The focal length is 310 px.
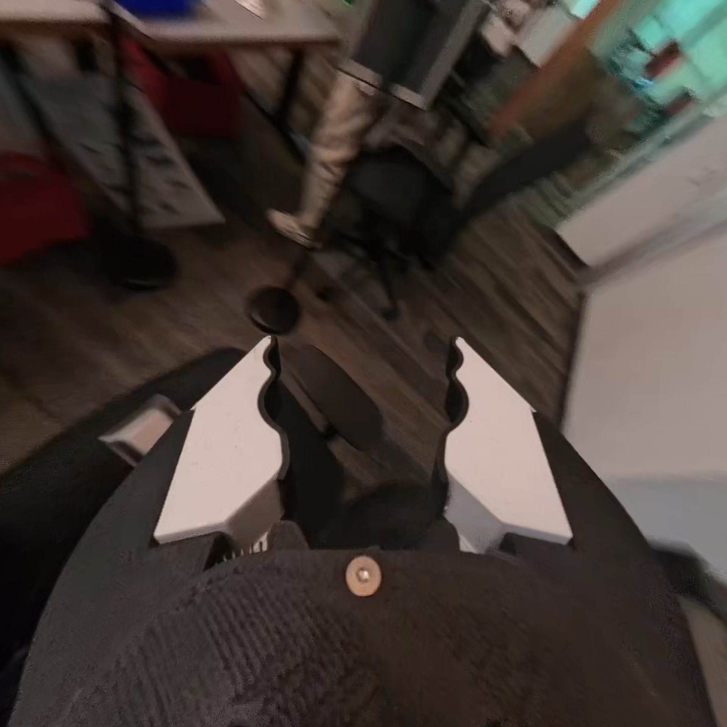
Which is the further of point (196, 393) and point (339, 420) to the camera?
point (196, 393)

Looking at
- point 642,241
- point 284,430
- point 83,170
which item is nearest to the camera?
point 284,430

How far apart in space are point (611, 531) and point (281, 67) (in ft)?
9.635

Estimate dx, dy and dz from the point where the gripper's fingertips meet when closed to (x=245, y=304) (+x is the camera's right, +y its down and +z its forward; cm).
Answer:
(-52.1, -24.6, 119.0)

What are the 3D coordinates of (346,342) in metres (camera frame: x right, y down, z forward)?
(-0.087, -0.108, 1.538)

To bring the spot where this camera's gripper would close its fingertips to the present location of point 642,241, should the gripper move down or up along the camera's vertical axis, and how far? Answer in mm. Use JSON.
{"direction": "up", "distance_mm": 1096}

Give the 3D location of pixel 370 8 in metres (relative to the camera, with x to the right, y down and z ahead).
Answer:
(0.013, -0.639, 0.549)

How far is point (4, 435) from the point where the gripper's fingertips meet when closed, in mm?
1233

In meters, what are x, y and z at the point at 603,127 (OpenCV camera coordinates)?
(2.960, -2.904, 3.758)

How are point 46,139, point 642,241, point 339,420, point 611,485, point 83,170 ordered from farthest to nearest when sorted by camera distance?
point 642,241, point 611,485, point 83,170, point 46,139, point 339,420

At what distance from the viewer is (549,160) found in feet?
3.203

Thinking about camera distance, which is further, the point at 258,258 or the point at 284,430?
the point at 258,258

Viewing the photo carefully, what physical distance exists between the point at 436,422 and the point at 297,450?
43.50 inches

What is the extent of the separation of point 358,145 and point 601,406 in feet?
6.815

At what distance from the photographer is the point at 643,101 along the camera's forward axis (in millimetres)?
3573

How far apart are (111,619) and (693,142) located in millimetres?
4098

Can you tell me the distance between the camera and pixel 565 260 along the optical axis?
327.9 cm

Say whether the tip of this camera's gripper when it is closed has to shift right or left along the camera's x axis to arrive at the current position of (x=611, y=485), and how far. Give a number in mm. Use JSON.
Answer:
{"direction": "right", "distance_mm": 1317}

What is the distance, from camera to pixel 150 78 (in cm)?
128.6

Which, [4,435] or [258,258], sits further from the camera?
[258,258]

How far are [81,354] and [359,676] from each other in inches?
52.25

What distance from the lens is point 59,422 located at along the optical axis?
91.1 centimetres

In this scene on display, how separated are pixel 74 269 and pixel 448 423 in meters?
1.730

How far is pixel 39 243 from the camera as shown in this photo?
3.331ft

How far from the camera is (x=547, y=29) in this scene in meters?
3.823

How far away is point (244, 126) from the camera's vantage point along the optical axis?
1721mm

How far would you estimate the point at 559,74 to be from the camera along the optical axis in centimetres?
270.9
